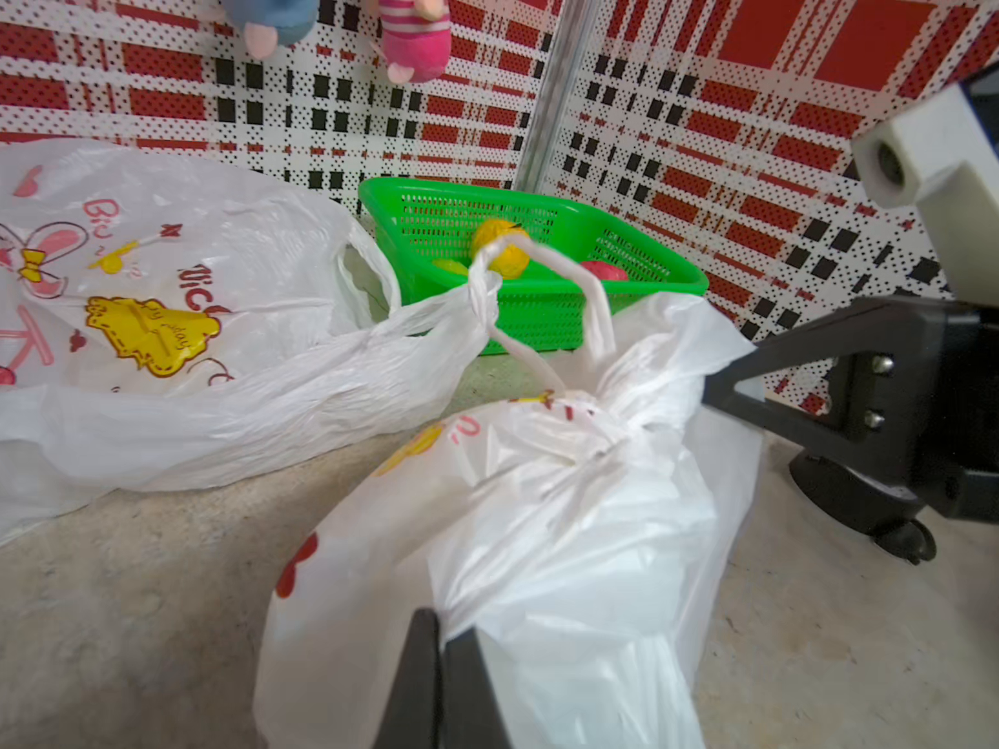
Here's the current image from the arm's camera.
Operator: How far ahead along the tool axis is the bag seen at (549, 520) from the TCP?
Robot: It's 1.5 centimeters.
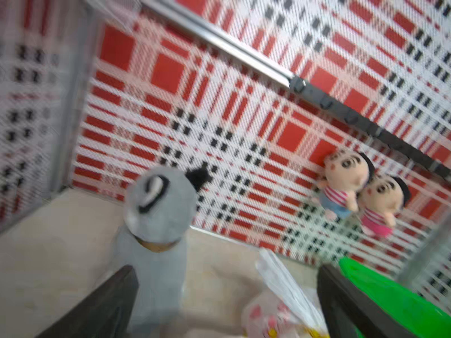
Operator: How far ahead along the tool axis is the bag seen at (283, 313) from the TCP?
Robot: It's 9.6 centimeters.
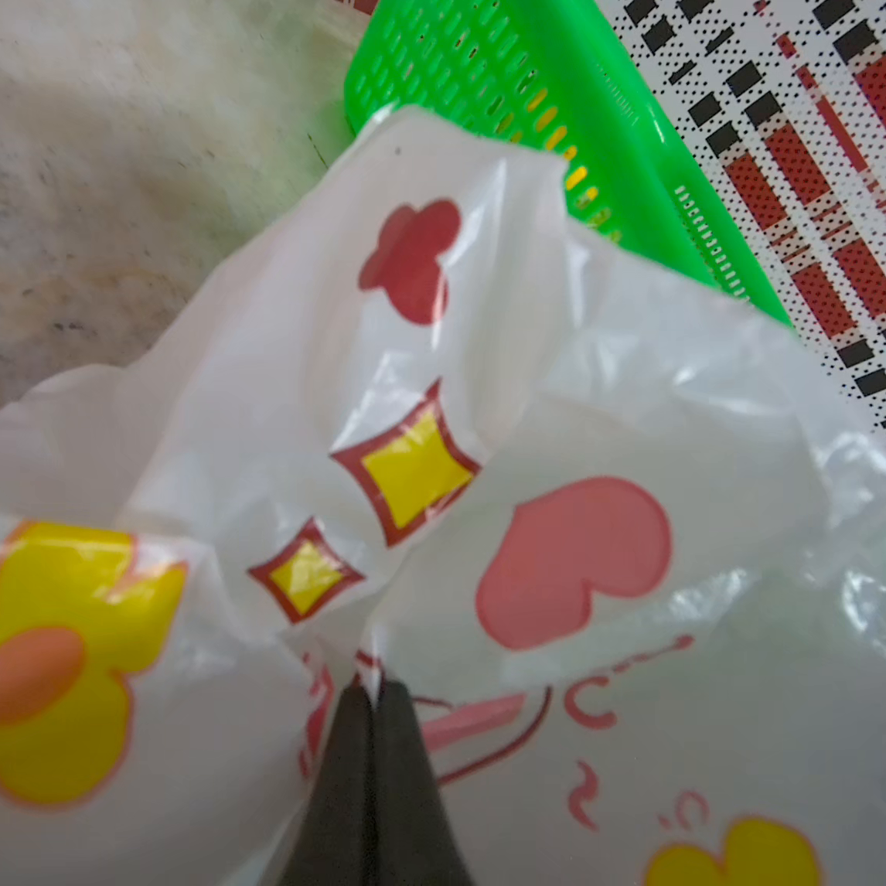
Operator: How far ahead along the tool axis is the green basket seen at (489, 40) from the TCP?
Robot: It's 14.2 centimeters.
